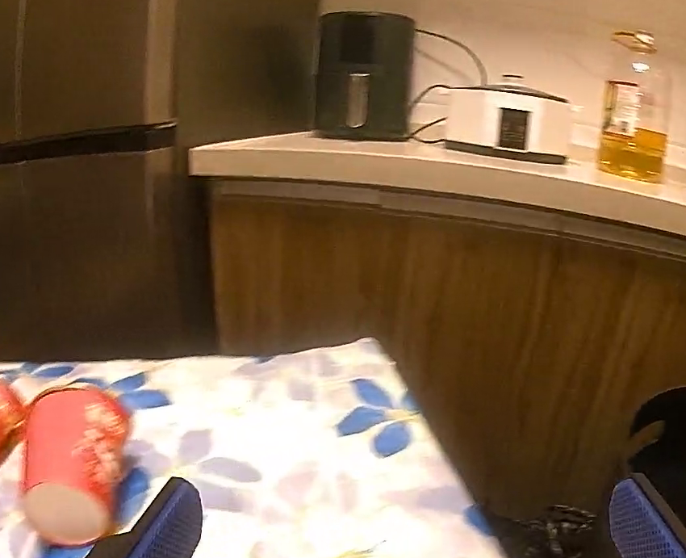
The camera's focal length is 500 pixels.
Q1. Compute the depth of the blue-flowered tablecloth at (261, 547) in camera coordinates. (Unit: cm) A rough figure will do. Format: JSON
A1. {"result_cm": 25}

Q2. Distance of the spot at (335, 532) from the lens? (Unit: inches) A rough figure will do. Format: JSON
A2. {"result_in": 10}

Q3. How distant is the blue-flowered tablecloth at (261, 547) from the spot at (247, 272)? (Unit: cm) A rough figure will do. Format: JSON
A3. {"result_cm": 69}

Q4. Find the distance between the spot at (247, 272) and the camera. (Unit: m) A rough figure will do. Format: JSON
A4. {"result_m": 0.91}

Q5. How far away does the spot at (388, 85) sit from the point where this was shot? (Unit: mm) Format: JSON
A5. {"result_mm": 1038}

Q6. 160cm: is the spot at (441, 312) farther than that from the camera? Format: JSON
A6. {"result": false}

